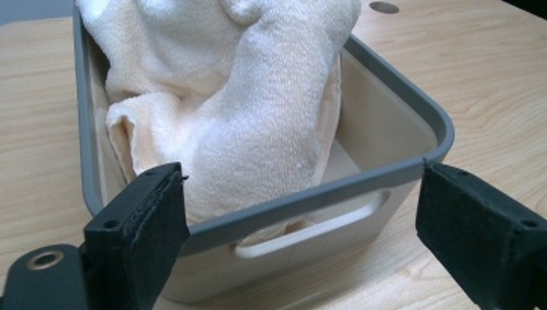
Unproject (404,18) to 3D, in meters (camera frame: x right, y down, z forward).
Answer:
(0.205, -0.213, 0.521)

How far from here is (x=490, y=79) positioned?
1.333 ft

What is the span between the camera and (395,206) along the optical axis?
0.667 feet

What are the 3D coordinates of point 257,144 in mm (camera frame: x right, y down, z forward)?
(-8, -5, 168)

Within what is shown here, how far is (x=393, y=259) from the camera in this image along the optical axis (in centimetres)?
22.4

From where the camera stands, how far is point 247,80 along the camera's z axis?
0.179m

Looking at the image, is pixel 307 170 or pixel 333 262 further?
pixel 333 262

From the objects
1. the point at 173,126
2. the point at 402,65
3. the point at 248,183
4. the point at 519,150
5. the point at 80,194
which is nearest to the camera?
the point at 248,183

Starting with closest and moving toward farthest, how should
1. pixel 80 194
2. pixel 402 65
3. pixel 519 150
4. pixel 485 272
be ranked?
pixel 485 272 → pixel 80 194 → pixel 519 150 → pixel 402 65

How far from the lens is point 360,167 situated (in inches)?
10.72

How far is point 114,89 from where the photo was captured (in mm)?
233

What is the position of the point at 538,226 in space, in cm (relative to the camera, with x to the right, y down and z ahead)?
(5.3, 1.4, 6.5)

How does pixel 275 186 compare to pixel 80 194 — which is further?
pixel 80 194

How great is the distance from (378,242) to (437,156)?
0.089 metres

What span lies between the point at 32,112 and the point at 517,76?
54.7cm

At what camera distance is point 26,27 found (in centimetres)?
41.2

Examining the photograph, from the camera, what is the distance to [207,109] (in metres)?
0.222

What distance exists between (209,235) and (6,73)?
1.153 feet

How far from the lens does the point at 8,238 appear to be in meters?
0.211

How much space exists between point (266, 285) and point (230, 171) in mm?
84

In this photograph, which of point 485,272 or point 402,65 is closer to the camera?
point 485,272

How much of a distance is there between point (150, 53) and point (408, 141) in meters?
0.186

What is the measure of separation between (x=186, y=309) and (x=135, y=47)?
0.577ft
